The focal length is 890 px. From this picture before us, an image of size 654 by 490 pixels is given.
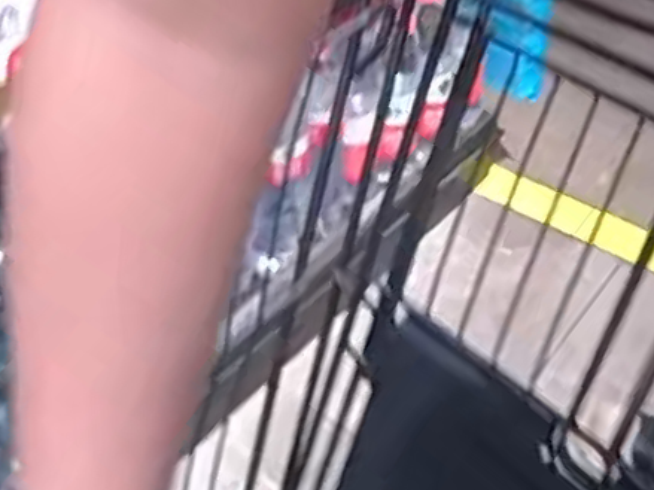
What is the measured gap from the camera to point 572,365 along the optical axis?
443 mm

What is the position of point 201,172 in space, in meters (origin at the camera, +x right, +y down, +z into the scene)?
(-0.038, -0.024, 0.288)

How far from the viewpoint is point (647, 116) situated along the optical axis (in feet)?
1.303

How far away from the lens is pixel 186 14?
0.256m

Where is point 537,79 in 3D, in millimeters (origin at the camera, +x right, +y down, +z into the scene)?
(106, -83, 432)

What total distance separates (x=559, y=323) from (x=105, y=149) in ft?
0.853

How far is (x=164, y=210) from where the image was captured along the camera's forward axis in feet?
0.945

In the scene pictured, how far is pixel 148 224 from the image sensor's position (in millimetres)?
287

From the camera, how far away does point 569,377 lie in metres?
0.445

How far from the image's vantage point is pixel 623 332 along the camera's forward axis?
16.56 inches

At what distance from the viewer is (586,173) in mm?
419

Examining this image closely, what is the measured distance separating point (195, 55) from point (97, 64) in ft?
0.090

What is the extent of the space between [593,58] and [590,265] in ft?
0.331

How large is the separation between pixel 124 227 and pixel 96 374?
5.1 centimetres

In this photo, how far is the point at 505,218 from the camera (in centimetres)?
45.6

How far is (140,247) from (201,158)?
0.034 metres

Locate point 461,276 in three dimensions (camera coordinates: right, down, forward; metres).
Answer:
(0.075, 0.016, 0.484)
